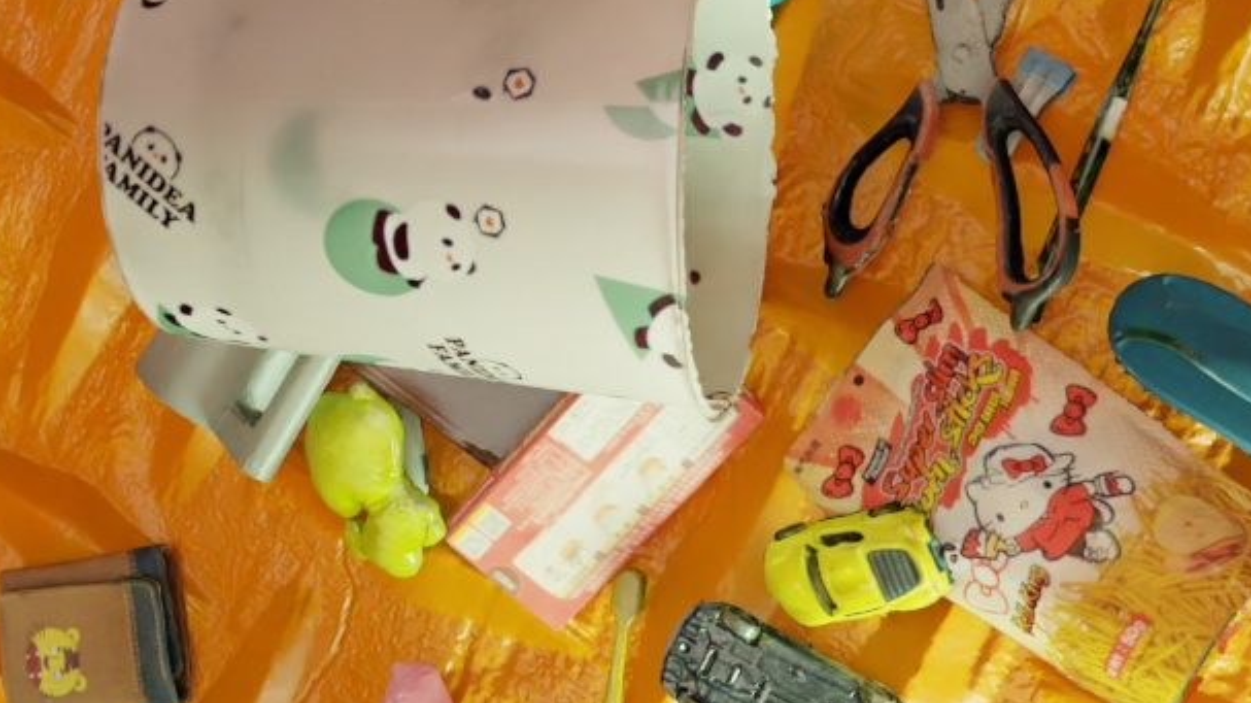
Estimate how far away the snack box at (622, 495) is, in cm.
92.0
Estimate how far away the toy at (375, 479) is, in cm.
97.0
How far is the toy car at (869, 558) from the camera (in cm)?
86.4
